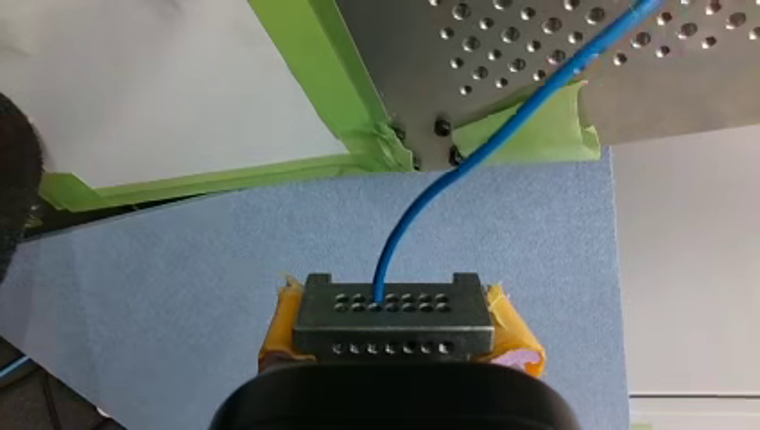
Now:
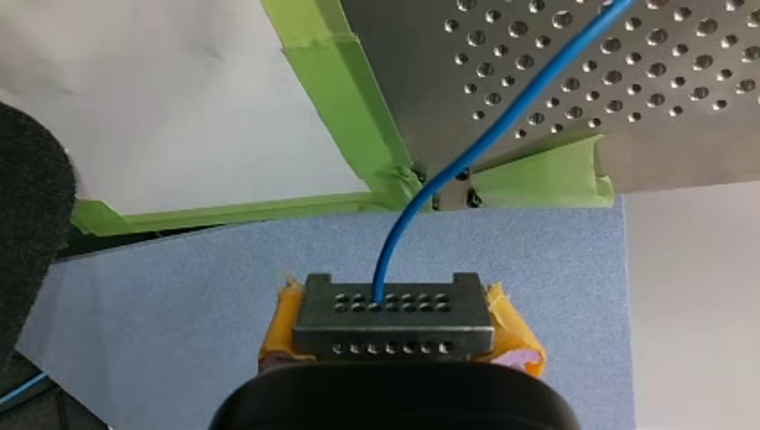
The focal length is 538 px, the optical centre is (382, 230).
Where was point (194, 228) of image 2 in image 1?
[171, 199]
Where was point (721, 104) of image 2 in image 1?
[710, 42]
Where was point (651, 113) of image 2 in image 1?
[637, 55]
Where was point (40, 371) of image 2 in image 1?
[22, 354]
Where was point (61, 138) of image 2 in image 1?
[24, 107]
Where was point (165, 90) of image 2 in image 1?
[126, 48]
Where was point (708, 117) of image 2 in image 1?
[697, 57]
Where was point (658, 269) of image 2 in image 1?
[648, 227]
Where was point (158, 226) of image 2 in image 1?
[133, 199]
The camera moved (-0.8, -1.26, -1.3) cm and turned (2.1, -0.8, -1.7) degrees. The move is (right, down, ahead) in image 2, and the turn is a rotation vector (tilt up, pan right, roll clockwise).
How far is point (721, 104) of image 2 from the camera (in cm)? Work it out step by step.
Match in image 1: (710, 42)
Lens distortion: small
Corrected for the turn = (710, 42) rotated by (-2.1, 0.8, 1.7) degrees = (722, 72)
Shift in y = 72 - 104 = -32 px
Pixels from centre = 72 - 230 = -158 px
Depth = (focal length * move down - pixels from centre * move ahead) / shift = (538 * (-1.26) - (-158) * (-1.3)) / (-32) = (-677.88 - 205.4) / (-32) = -883.28 / (-32) = 27.6 cm
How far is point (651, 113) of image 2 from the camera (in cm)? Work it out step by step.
Match in image 1: (637, 55)
Lens distortion: small
Corrected for the turn = (637, 55) rotated by (-2.1, 0.8, 1.7) degrees = (648, 83)
Shift in y = 83 - 113 = -30 px
Pixels from centre = 83 - 230 = -147 px
Depth = (focal length * move down - pixels from centre * move ahead) / shift = (538 * (-1.26) - (-147) * (-1.3)) / (-30) = (-677.88 - 191.1) / (-30) = -868.98 / (-30) = 29.0 cm
